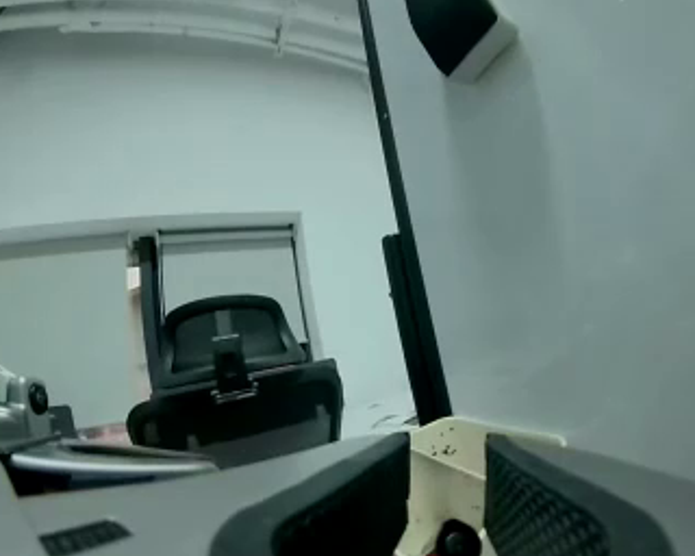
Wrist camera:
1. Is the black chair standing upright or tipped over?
The black chair is standing upright.
2. The point @ (448, 513) — depth in cm? Roughly is fine. Answer in a sentence.
From where the picture was taken, the point @ (448, 513) is about 18 cm away.
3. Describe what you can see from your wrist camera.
Two dark textured gripper fingers and a cream-coloured part are at the bottom, over a grey surface. Beyond them is a black office chair seen from behind, in front of a pale wall with covered windows. A plain, light-coloured panel with a dark edge fills the right side.
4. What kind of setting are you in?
An office-like room
